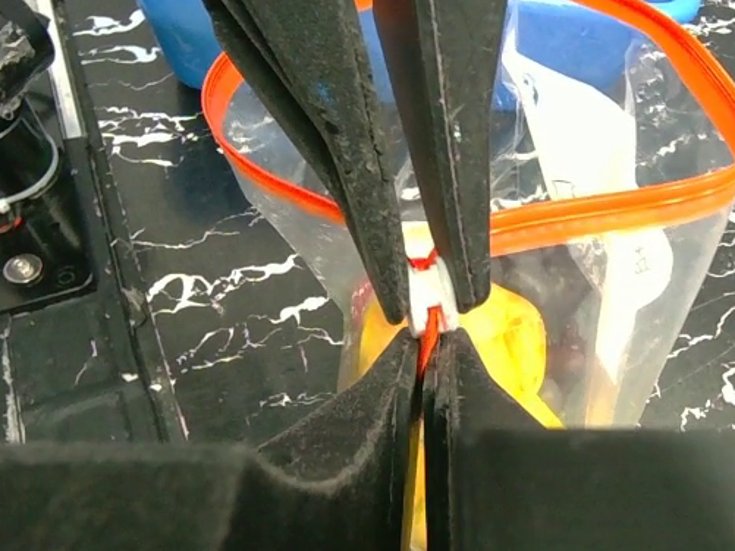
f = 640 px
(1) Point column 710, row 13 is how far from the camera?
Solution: approximately 58.8 centimetres
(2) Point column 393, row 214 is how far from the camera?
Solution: approximately 11.3 centimetres
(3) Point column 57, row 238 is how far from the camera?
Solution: approximately 41.6 centimetres
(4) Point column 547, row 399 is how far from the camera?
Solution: approximately 16.2 centimetres
